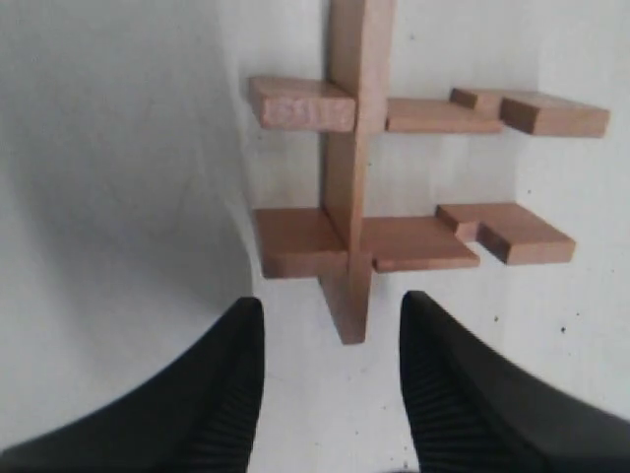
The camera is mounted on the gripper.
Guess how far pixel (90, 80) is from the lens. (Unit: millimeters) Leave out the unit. 102
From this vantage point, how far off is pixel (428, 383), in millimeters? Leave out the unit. 94
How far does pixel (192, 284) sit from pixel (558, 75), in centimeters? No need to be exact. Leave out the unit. 11
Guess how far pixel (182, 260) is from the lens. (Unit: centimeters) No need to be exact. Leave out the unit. 12
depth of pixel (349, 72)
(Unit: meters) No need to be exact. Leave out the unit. 0.10
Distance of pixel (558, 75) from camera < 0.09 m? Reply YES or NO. NO
